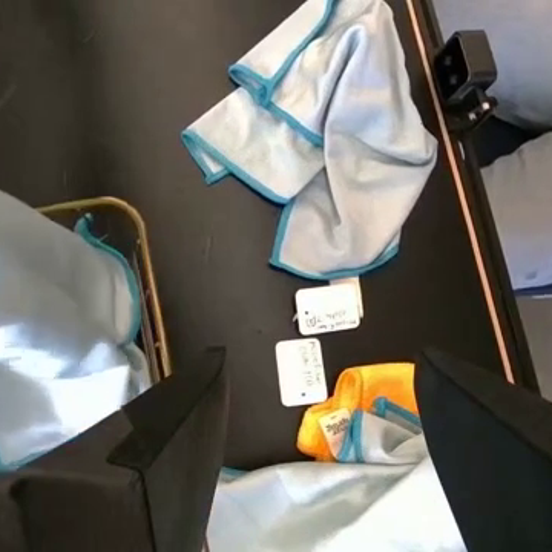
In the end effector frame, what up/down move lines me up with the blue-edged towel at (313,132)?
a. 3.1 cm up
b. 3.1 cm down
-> a. 3.1 cm up
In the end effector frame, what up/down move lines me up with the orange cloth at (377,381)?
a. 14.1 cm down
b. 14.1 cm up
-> a. 14.1 cm down
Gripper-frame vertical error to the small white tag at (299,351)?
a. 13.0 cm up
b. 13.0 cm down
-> b. 13.0 cm down
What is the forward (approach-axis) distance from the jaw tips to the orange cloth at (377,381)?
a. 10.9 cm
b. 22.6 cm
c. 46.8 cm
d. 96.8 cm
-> b. 22.6 cm
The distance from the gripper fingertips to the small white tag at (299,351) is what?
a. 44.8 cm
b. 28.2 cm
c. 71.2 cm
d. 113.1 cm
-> b. 28.2 cm
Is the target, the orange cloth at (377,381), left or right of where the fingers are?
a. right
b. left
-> a. right
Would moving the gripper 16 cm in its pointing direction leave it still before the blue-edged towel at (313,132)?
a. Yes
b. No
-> a. Yes
